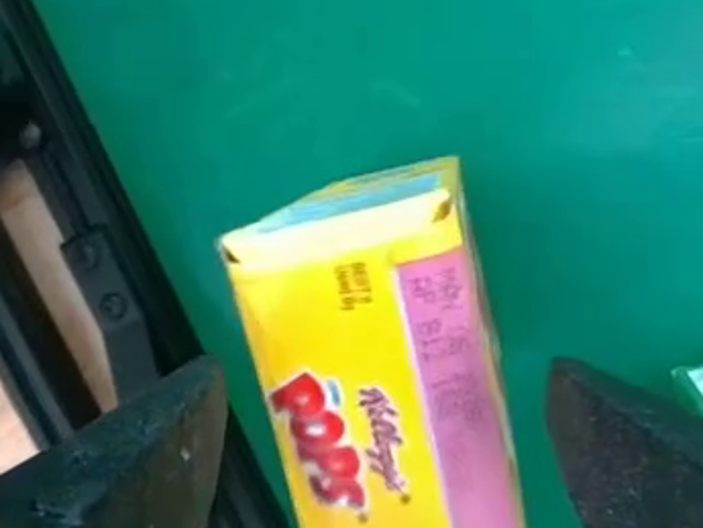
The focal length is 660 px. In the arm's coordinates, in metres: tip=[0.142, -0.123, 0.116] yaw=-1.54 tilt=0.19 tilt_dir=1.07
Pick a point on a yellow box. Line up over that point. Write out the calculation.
Yellow box: at (382, 386)
Spot straight below the gripper: (394, 354)
Gap right in the picture ≈ -0.003 m
Gap up in the picture ≈ -0.007 m
Picture right, in the arm's axes = (cos(yaw), sin(yaw)) = (cos(-1.54), sin(-1.54)) = (0.031, -1.000)
Picture up, in the arm's axes = (-sin(yaw), cos(yaw)) = (1.000, 0.031)
Move = gap right × picture right + gap up × picture up = -0.003 × (0.031, -1.000) + (-0.007) × (1.000, 0.031) = (-0.007, 0.003) m
Target = tip + move = (0.142, -0.123) + (-0.007, 0.003) = (0.135, -0.120) m
Distance to move = √((-0.007)² + 0.003²) = 0.008 m
Lined up already (within 0.02 m)? 0.008 < 0.02, so yes
